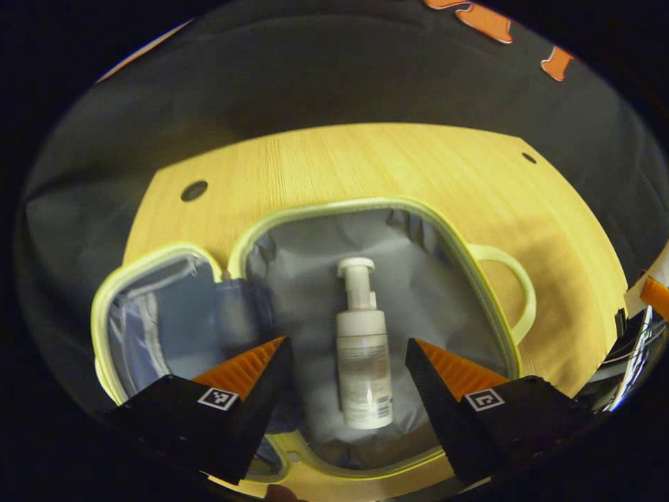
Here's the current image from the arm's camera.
What is the depth value of the suitcase near 267,240?
=> Around 23.2cm.
distance from the suitcase near 267,240 to the spot at 441,319?
=> Around 20.6cm.
How far does the camera sit from the spot at 210,231?
=> Around 29.3cm.
In terms of depth, which comes first from the camera: the spot at 441,319 or the spot at 516,216?
=> The spot at 441,319.
